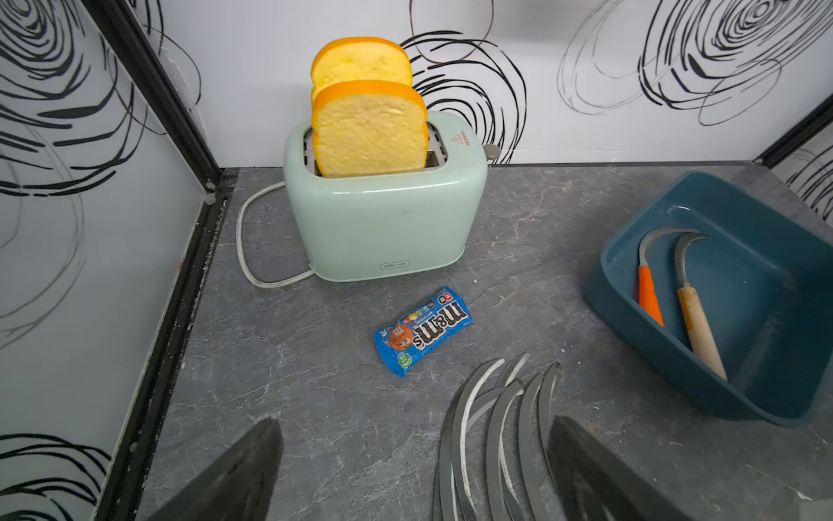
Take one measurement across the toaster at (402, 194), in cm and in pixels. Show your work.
True span ≈ 20.6 cm
Edge pixels: (290, 204), (483, 188)
Apparent span = √((483 - 290)² + (204 - 188)²) = 194 px
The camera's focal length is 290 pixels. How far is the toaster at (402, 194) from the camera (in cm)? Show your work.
Distance from the camera = focal length · true span / apparent span = 290 · 20.6 / 194 = 30.8 cm
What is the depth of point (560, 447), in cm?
8.7
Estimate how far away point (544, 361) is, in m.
0.376
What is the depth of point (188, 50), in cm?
41.1
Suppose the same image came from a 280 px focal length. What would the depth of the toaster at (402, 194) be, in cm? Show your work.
Distance from the camera = focal length · true span / apparent span = 280 · 20.6 / 194 = 29.7 cm
